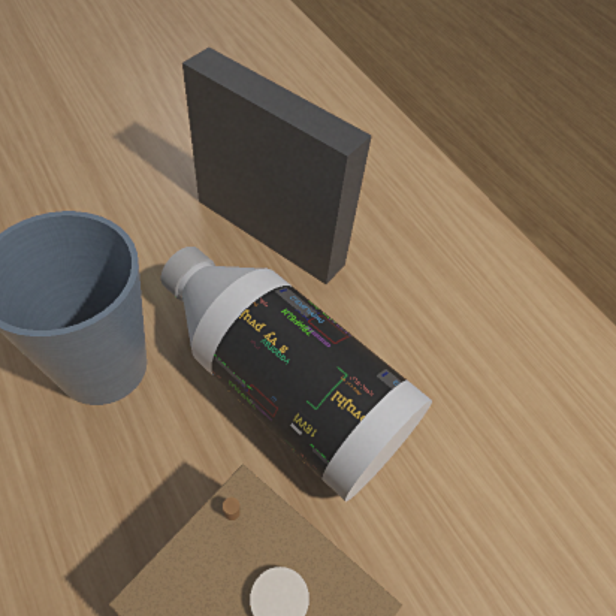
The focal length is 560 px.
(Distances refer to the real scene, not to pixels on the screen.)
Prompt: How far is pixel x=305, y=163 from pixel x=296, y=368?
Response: 11.7 cm

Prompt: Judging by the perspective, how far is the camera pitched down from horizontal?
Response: 55°

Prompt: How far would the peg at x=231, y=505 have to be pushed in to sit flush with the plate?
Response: 1.0 cm

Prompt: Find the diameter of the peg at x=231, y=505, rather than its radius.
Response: 0.7 cm

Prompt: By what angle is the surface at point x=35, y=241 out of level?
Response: 83°

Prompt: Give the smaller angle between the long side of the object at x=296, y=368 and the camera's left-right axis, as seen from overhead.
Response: 44°

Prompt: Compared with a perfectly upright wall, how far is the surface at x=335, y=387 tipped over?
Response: 76°

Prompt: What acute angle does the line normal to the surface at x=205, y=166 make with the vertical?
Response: 90°

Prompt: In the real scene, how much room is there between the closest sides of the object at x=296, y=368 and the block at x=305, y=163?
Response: 4.1 cm

